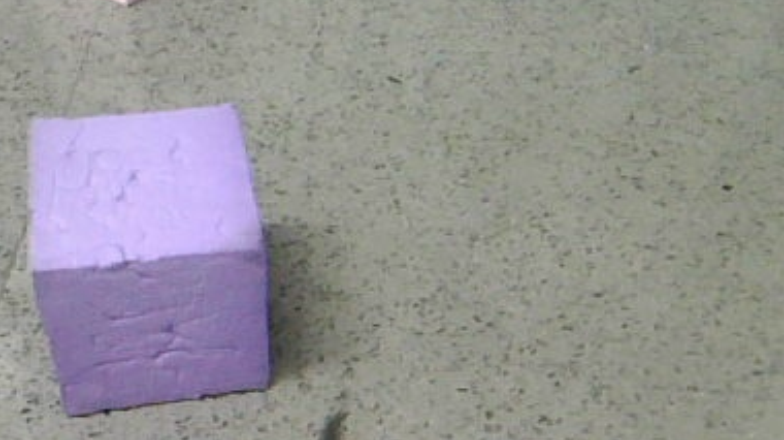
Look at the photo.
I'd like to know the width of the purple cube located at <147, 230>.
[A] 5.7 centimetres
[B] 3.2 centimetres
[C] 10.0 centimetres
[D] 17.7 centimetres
A
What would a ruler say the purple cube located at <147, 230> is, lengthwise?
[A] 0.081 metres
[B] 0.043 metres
A
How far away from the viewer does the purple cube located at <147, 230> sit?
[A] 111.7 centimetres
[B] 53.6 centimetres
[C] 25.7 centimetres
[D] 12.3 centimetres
C
